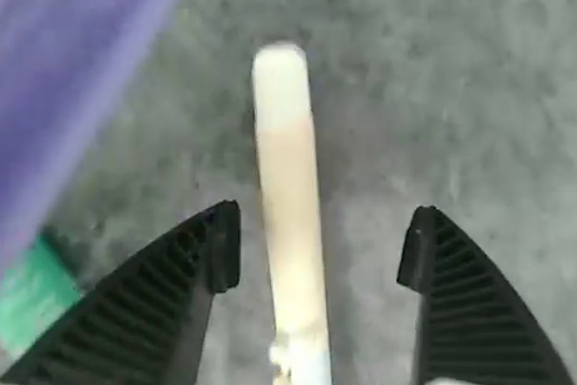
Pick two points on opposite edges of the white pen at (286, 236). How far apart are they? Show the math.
Physical size ≈ 1.2 cm
Edges: (266, 238), (320, 235)
Size in the image = √((320 − 266)² + (238 − 235)²) = 54 px
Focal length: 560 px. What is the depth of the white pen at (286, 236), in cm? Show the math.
Distance from the camera = focal length × physical size ÷ size in the image = 560 × 1.2 ÷ 54 = 12.4 cm
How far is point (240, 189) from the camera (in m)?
0.132
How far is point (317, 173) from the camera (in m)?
0.131
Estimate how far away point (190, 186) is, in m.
0.132
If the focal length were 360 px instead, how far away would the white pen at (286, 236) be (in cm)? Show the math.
Distance from the camera = focal length × physical size ÷ size in the image = 360 × 1.2 ÷ 54 = 8.0 cm
